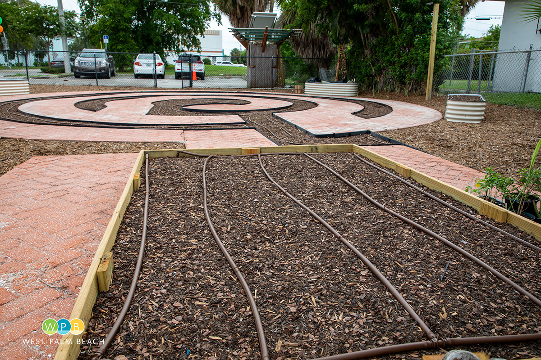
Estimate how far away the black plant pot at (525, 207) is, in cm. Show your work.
Opposite edges: (504, 198), (539, 201)
True span ≈ 30.2 cm
Span in pixels = √((539 - 504)² + (201 - 198)²) = 35 px
Focal length ≈ 370 px
Depth = focal length × true span / span in pixels = 370 × 30.2 / 35 = 319.3 cm
